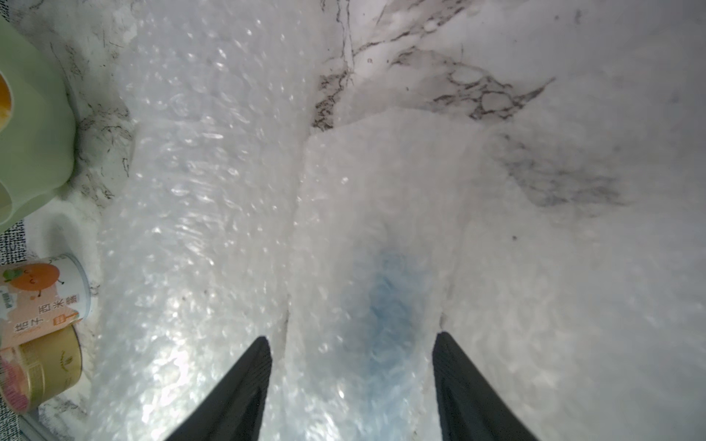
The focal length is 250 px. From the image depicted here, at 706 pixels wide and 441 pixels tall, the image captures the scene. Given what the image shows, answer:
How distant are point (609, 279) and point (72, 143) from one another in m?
0.422

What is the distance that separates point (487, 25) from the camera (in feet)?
0.401

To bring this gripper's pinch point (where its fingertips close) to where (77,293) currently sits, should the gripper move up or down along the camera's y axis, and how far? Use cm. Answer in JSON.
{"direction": "down", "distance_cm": 2.8}

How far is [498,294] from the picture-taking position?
0.129m

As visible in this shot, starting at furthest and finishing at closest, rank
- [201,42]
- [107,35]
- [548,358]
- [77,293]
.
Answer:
[77,293] → [107,35] → [548,358] → [201,42]

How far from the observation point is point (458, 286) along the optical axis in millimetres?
134

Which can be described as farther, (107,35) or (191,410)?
(107,35)

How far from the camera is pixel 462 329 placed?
0.136 metres

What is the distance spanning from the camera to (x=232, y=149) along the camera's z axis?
108 mm

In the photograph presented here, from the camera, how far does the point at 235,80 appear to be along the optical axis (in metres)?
0.103

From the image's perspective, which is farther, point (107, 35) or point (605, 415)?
point (107, 35)

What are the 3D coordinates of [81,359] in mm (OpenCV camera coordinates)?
(-305, 159, 287)

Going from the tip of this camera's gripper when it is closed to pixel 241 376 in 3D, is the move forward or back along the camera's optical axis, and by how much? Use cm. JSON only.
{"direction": "back", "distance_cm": 2.1}

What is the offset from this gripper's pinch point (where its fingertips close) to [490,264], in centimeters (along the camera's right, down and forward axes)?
(7.6, -2.6, 3.4)

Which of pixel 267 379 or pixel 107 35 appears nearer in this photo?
pixel 267 379

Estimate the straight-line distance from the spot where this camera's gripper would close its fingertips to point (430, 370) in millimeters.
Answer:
71

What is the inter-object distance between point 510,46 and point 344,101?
3.40 inches

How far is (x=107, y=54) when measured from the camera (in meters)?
0.227

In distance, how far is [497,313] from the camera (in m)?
0.130

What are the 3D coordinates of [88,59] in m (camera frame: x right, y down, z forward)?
(-0.244, -0.138, 0.237)

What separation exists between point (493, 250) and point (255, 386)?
122mm

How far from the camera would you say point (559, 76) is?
11.3 centimetres

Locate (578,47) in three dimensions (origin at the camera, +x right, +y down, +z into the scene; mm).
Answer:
(106, -69, 110)

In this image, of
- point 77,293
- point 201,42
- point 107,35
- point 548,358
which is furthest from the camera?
point 77,293

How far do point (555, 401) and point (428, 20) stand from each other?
19.3 cm

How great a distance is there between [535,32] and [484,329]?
0.456ft

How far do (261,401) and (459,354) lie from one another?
0.235 feet
